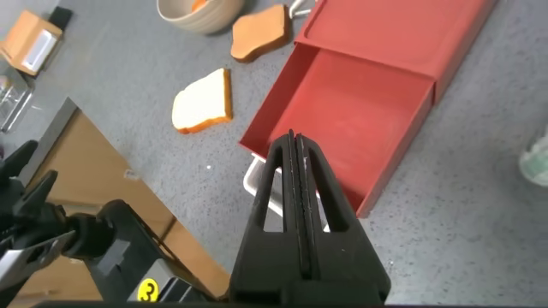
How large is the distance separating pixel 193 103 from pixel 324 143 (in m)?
0.28

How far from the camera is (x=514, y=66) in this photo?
12.72 inches

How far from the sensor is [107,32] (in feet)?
2.87

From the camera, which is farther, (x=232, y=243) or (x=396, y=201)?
(x=232, y=243)

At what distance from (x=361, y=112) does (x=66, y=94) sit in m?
0.93

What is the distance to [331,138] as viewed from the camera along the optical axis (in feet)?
1.32

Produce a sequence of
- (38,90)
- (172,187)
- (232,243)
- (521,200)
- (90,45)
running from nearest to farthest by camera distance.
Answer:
1. (521,200)
2. (232,243)
3. (172,187)
4. (90,45)
5. (38,90)

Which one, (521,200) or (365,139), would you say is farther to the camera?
(365,139)

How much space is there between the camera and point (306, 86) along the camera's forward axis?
445 millimetres

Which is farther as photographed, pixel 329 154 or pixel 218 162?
pixel 218 162

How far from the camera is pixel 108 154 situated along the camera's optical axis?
1.09m

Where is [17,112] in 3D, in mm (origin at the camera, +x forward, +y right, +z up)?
(1036, -959, 168)

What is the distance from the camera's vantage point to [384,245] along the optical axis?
0.33 metres

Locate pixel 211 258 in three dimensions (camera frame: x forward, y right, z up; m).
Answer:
(0.454, -0.100, -0.166)

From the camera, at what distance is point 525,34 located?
0.33 m

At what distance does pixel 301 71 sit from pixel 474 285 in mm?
346

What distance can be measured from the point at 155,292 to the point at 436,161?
1.636ft

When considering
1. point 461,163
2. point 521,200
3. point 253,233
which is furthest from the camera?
point 461,163

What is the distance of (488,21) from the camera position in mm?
351

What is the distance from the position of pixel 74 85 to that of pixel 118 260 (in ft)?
2.04

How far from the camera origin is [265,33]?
0.50m

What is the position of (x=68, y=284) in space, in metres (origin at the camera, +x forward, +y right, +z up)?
(1.259, -0.931, -0.584)

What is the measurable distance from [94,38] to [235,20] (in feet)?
2.00
